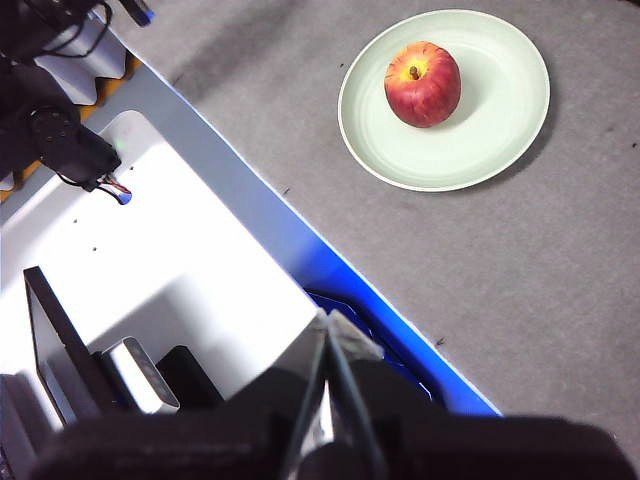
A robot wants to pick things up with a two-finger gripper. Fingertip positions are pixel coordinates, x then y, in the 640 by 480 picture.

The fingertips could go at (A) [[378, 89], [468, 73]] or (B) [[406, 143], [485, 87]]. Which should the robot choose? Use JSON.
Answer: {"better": "A", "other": "slips"}

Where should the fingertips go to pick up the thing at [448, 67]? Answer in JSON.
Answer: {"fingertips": [[375, 97], [472, 81]]}

